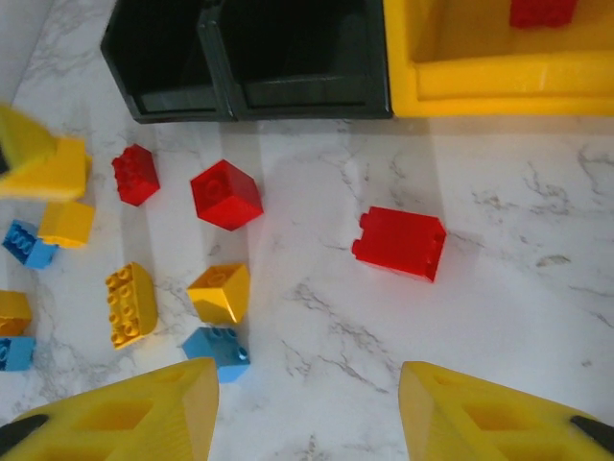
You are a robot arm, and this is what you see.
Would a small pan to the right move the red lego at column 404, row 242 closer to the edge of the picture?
no
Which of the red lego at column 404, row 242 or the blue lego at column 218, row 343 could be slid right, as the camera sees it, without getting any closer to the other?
the red lego
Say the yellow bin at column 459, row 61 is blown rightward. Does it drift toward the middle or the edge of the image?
the edge
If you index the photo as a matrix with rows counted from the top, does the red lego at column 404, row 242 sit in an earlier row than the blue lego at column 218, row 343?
yes
